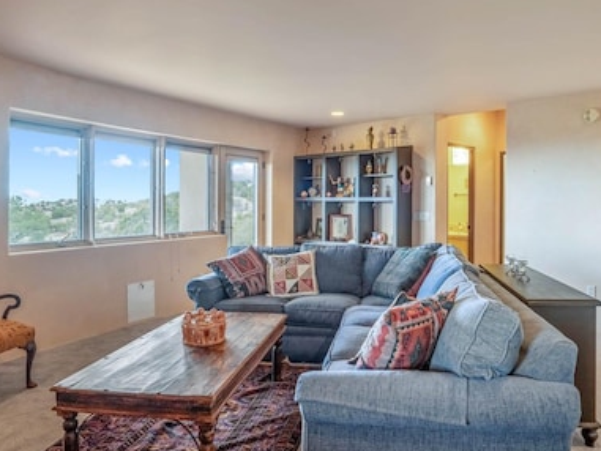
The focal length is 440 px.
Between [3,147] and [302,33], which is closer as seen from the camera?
[302,33]

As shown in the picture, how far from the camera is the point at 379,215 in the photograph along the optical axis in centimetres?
611

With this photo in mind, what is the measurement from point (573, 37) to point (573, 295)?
5.57 ft

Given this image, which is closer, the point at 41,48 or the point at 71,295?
the point at 41,48

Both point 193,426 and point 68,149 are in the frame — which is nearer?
point 193,426

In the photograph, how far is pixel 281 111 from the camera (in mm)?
5460

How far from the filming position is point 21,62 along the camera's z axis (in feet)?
12.3

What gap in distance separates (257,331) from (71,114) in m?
2.81

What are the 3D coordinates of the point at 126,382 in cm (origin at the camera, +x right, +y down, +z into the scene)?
(-76, 69, 210)

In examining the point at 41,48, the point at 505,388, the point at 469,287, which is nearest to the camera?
the point at 505,388

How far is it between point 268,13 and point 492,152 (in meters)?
5.08

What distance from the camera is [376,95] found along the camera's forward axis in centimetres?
453

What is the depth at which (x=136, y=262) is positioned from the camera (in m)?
4.82

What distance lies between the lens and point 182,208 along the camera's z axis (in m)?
5.48

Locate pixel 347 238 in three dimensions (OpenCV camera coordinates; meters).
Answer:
(0.72, 0.18, 6.28)

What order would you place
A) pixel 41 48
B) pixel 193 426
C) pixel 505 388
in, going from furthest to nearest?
pixel 41 48 → pixel 193 426 → pixel 505 388

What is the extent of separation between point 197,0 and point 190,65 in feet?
4.22

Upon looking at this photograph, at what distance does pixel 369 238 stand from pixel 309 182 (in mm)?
1403

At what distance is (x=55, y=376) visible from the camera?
11.4 ft

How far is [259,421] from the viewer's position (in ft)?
8.56

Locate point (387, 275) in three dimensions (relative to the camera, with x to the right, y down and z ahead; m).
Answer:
(0.77, 0.42, 3.76)

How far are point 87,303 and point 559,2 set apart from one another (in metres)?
4.47

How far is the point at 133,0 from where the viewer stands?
2453mm
